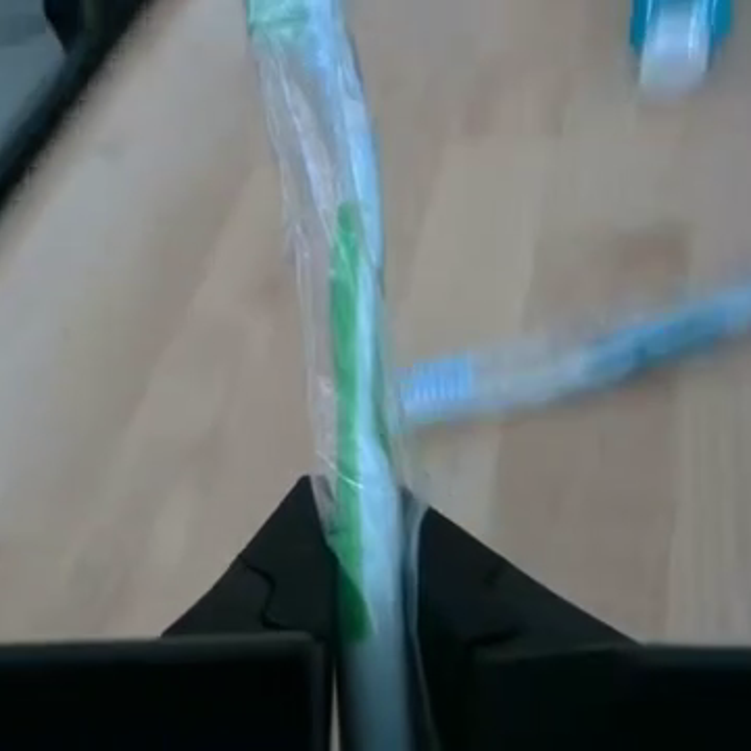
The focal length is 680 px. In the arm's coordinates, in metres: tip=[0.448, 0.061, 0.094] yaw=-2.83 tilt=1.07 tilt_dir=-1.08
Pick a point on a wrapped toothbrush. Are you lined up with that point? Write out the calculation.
Wrapped toothbrush: at (357, 547)
Spot straight below the gripper: (435, 666)
Error right in the picture ≈ 0.007 m, ignoring height (the point only appears left of the landing spot because of the viewpoint)
Error up in the picture ≈ -0.019 m, ignoring height (the point only appears above the landing spot because of the viewpoint)
Picture right, in the arm's axes = (cos(yaw), sin(yaw)) = (cos(-2.83), sin(-2.83)) = (-0.952, -0.307)
Picture up, in the arm's axes = (-sin(yaw), cos(yaw)) = (0.307, -0.952)
Move = error right * picture right + error up * picture up = 0.007 * (-0.952, -0.307) + (-0.019) * (0.307, -0.952) = (-0.012, 0.016) m
Target = tip + move = (0.448, 0.061) + (-0.012, 0.016) = (0.436, 0.077) m
Distance to move = sqrt((-0.012)^2 + 0.016^2) = 0.02000 m
Lined up (within 0.02 m)? 0.02000 >= 0.02, so no
